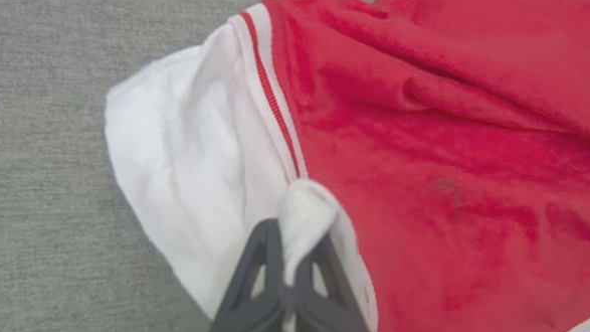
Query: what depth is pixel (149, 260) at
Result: 0.17 m
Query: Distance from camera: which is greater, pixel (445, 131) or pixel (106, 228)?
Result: Pixel (445, 131)
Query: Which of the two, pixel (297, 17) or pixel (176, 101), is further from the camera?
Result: Pixel (297, 17)
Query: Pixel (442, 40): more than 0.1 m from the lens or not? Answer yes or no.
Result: Yes
